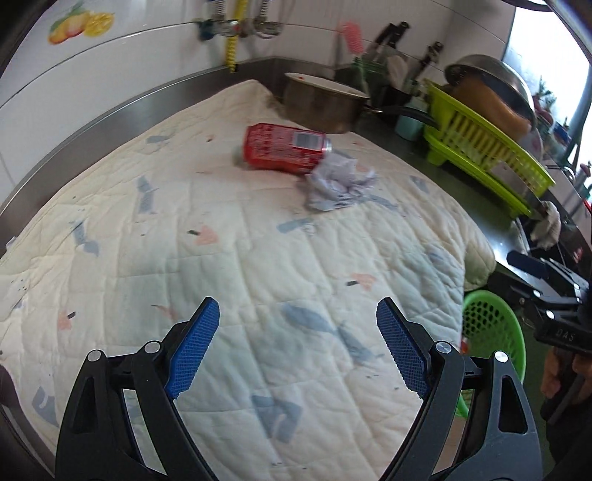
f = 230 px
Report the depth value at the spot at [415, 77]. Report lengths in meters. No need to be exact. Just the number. 0.52
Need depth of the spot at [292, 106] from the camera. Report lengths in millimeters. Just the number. 405
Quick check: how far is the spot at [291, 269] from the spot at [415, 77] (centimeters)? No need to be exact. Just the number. 73
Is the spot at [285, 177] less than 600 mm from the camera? yes
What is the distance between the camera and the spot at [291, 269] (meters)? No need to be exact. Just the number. 0.23
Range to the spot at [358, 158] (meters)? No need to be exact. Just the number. 0.38
